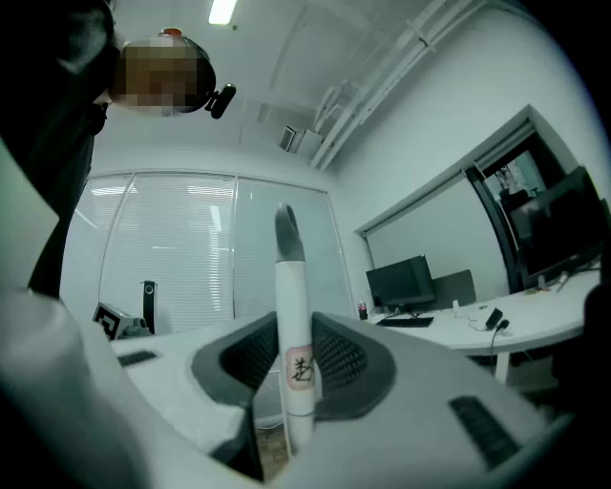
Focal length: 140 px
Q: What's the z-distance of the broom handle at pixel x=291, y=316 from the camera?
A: about 3.4 in
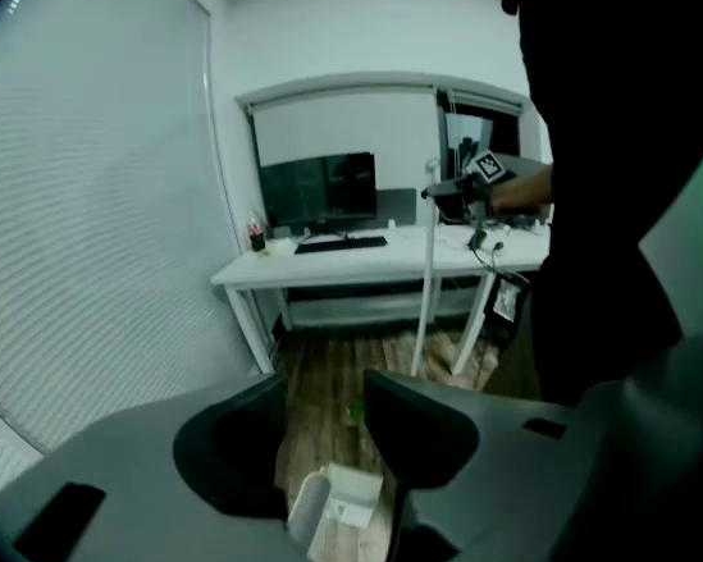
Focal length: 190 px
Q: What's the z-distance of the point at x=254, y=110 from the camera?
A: about 37.4 in
